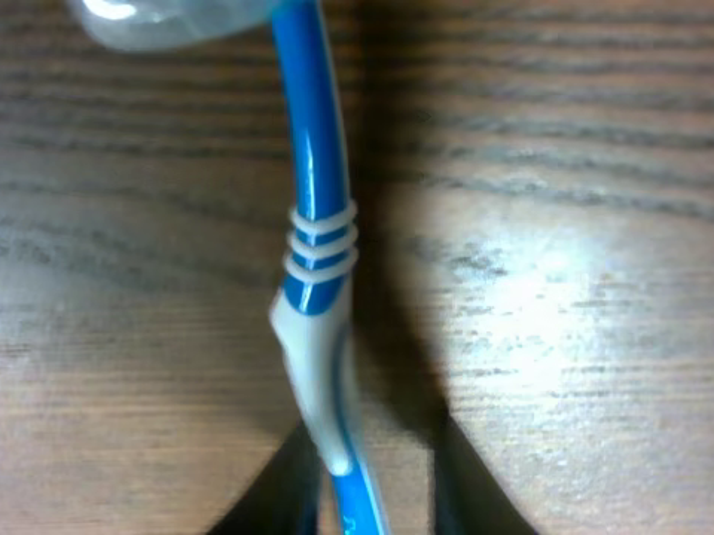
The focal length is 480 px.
Q: Depth estimate for pixel x=458, y=266, please. Measure in m. Leave out the unit.
A: 0.077
Q: Let me check the distance from pixel x=219, y=235 to pixel x=359, y=494. Measure in m. Leave out the unit.
A: 0.057
Q: Give me the range from the camera to pixel x=359, y=494. Measure in m. Leave out the unit.
A: 0.094
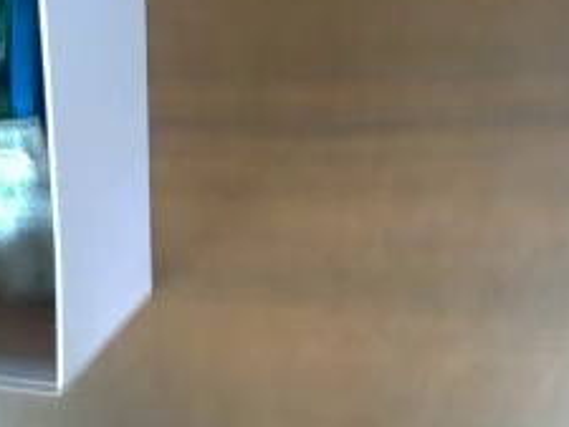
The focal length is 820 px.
Q: Depth estimate for pixel x=132, y=94, please. Measure in m. Leave out the unit.
A: 0.308
Q: Let me check the distance from pixel x=198, y=140 to pixel x=132, y=94. Measure in m. Leave out the unit.
A: 0.035
Q: Give me the range from the camera to pixel x=26, y=168. Measure in m. Leave out the unit.
A: 0.288
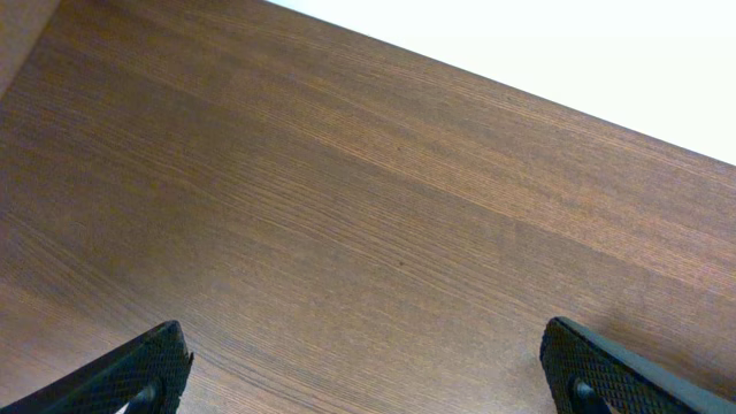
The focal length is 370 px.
Q: Depth estimate for pixel x=133, y=344, please. Measure in m. Leave out the unit.
A: 0.078
Q: Let me check the distance from pixel x=282, y=41 to pixel x=518, y=396. Measure in m. Leave out the unit.
A: 0.480
Q: Give me the range from the camera to pixel x=282, y=41. Measure in m. Leave out the unit.
A: 0.457
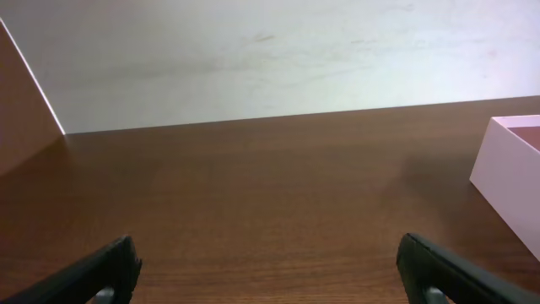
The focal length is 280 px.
Q: Depth estimate for pixel x=265, y=131, please. Measure in m. Leave out the unit.
A: 0.568
Q: Let me check the distance from pixel x=268, y=122 to pixel x=197, y=119. Measure in m. Leave out the unit.
A: 0.173
Q: Give me the range from the camera to pixel x=268, y=122. Measure in m. Leave out the unit.
A: 0.604
